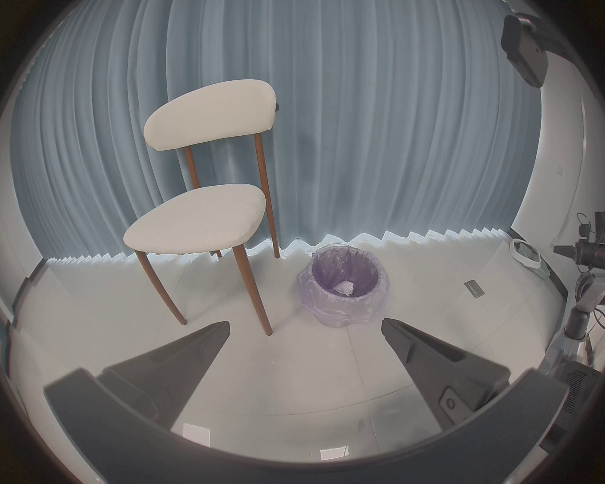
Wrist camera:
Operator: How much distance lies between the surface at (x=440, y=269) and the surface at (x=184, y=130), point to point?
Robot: 143.2 centimetres
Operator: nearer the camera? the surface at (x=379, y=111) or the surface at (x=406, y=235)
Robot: The surface at (x=379, y=111)
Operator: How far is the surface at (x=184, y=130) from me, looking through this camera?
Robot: 44.5 centimetres
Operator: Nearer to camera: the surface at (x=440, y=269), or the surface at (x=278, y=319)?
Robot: The surface at (x=278, y=319)
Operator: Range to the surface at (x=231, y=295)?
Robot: 74.4 centimetres
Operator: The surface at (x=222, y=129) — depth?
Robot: 46.7 centimetres
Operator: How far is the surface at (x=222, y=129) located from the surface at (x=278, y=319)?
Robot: 76.2 centimetres
